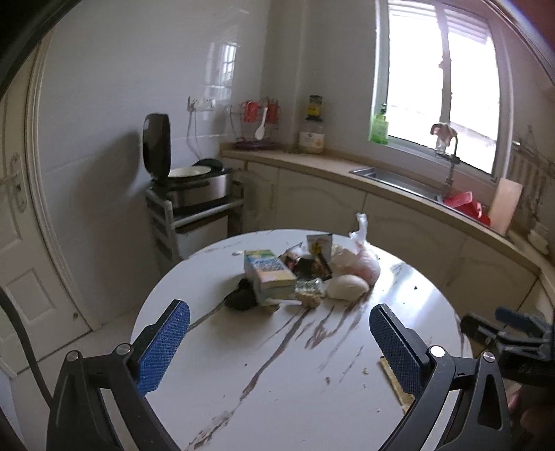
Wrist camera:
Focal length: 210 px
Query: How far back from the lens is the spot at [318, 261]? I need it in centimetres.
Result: 44.6 centimetres
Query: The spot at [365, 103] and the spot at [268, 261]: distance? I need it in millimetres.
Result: 1407 millimetres
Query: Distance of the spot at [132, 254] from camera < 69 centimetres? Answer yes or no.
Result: no
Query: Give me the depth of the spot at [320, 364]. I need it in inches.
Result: 11.1 inches
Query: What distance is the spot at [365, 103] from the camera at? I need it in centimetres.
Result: 121.3 centimetres
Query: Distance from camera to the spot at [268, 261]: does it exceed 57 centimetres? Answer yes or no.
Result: no
